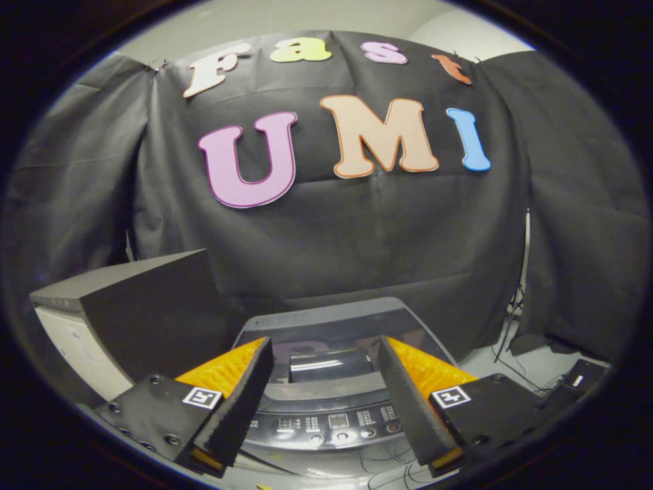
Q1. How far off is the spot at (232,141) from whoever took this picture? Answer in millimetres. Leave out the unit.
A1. 537

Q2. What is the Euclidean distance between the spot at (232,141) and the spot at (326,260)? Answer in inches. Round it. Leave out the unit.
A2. 19

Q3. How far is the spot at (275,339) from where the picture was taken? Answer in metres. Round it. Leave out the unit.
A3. 0.37

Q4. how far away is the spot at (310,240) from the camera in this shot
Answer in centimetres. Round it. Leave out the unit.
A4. 60

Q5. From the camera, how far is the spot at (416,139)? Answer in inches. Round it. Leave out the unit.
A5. 22

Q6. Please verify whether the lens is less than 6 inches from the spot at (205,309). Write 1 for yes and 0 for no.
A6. 0

